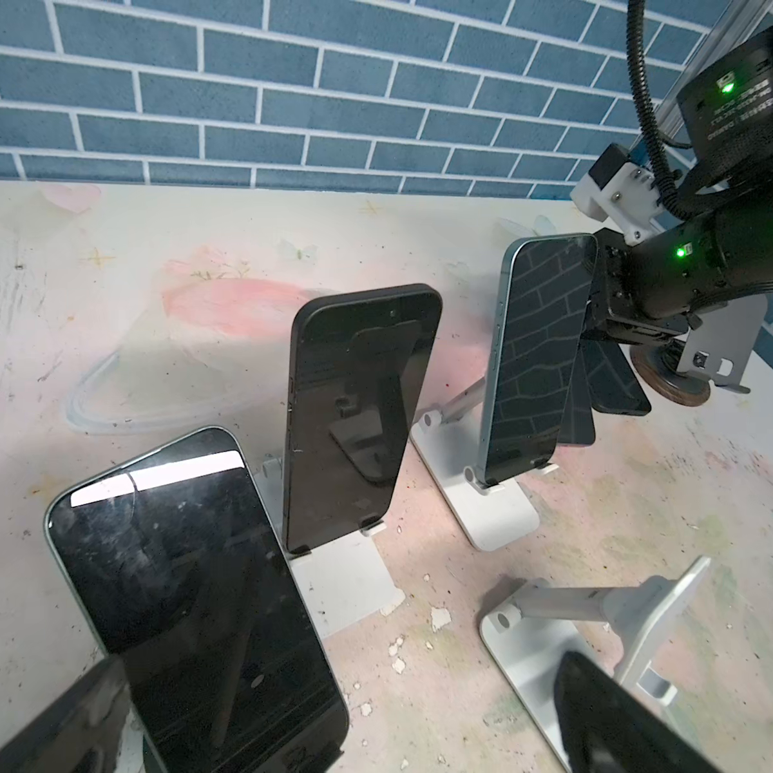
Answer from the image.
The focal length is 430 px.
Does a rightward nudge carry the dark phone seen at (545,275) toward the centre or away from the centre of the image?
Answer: away from the centre
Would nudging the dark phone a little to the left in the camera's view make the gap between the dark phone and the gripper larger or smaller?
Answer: smaller
